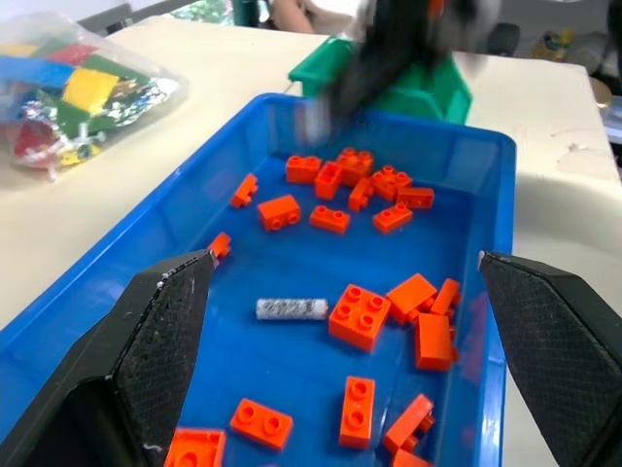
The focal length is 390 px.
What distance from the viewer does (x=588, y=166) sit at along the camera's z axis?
39.1cm

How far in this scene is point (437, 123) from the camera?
0.330m

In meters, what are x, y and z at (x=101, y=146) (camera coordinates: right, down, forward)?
(-0.227, -0.097, 0.422)

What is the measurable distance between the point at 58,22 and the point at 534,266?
624 mm

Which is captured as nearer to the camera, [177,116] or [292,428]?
[292,428]

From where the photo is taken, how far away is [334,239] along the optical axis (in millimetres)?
307

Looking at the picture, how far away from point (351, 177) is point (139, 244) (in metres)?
0.186

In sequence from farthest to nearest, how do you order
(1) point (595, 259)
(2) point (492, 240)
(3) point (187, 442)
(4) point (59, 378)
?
(1) point (595, 259) > (2) point (492, 240) > (3) point (187, 442) > (4) point (59, 378)

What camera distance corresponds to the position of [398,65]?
0.718 ft

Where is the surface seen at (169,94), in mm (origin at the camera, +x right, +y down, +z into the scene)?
(-168, -170, 466)

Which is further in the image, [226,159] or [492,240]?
[226,159]

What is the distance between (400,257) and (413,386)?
3.98 inches

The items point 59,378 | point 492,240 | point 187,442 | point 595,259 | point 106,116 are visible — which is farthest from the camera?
point 106,116

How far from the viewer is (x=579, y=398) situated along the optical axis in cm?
6.4

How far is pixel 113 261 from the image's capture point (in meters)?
0.236

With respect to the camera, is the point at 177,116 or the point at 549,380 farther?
the point at 177,116

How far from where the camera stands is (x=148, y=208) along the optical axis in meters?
0.254

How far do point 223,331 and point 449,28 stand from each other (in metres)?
0.224

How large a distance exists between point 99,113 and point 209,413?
0.354 meters

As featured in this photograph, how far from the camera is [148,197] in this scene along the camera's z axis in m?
0.261

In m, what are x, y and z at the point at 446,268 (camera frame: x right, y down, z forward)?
(0.101, 0.024, 0.282)

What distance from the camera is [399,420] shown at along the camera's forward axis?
0.643ft

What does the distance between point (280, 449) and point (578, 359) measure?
16.7 cm
